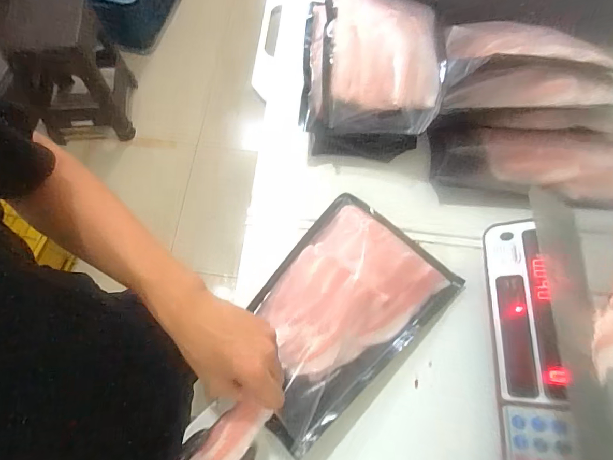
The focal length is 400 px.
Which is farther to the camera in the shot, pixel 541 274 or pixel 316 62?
pixel 316 62

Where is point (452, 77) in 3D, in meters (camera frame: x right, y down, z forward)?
(0.201, -0.212, 0.574)

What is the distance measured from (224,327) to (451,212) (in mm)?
371

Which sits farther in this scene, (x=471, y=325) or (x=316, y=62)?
(x=316, y=62)

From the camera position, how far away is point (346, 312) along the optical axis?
0.49m

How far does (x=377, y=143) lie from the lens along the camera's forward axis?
0.59 metres

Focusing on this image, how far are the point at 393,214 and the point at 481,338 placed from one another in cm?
19.4

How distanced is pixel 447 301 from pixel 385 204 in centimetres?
15.7

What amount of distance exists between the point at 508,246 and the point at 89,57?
193.2cm

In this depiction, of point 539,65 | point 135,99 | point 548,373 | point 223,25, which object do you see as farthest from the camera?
point 223,25

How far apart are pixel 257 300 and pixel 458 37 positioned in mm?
494

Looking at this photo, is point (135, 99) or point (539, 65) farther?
point (135, 99)

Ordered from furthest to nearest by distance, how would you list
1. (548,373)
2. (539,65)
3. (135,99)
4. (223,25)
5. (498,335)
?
(223,25)
(135,99)
(539,65)
(498,335)
(548,373)

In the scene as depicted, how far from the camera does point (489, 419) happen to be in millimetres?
458

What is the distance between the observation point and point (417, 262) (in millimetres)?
528

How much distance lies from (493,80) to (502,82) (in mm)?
13

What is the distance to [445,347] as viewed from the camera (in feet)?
1.68

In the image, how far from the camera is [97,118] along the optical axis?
1.71 metres

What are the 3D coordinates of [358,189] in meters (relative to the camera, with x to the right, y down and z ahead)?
(0.075, -0.059, 0.595)

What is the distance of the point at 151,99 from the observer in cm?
196.6

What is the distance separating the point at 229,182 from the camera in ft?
6.38

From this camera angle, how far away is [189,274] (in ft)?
1.31

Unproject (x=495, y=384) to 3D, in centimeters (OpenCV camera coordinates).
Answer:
(21.3, 17.5, 47.3)
